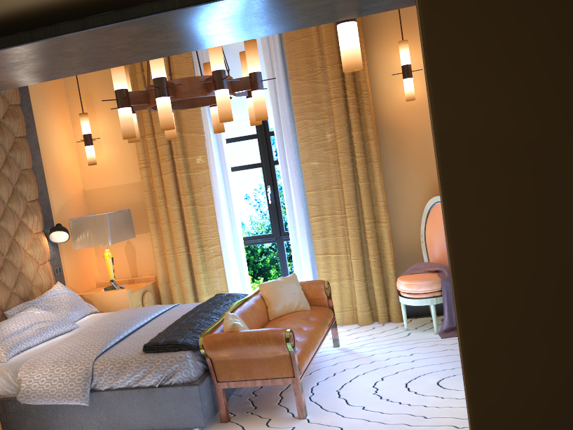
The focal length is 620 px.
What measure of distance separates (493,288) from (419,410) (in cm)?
288

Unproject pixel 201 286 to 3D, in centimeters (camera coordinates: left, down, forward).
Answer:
(86, 72, 626)

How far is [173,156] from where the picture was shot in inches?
247

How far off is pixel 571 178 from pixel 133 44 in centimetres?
157

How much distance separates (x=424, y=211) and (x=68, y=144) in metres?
3.71

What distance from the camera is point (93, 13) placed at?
6.70 ft

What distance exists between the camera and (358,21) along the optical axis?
566 cm

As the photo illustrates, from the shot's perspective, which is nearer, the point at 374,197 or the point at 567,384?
the point at 567,384

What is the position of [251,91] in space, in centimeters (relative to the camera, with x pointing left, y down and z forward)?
(26, -89, 452)

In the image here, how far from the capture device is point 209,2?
180 cm

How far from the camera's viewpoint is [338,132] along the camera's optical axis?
5.78 m

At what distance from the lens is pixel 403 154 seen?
5881 mm

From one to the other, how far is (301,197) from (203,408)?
2.59 meters

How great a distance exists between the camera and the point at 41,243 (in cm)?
571

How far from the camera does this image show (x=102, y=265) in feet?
22.1

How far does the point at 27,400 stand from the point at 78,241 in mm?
2150

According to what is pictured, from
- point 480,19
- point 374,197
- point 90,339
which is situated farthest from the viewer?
point 374,197

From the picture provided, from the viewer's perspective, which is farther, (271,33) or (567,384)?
(271,33)

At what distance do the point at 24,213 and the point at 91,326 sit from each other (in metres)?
1.41

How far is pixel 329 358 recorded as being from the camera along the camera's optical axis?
5.09m

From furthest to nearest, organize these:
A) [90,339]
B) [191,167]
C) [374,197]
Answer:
[191,167] > [374,197] > [90,339]

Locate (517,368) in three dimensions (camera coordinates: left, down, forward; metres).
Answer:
(-0.44, 0.29, 1.17)

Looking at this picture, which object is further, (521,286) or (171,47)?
(171,47)
